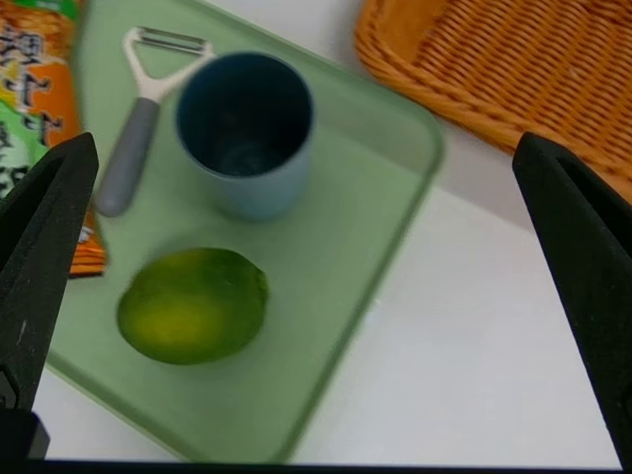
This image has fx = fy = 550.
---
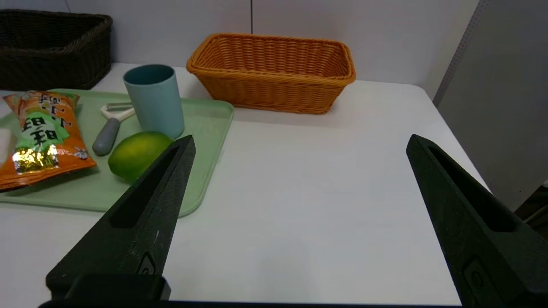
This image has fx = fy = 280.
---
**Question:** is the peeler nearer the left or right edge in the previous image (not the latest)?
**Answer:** left

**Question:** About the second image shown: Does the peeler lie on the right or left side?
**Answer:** left

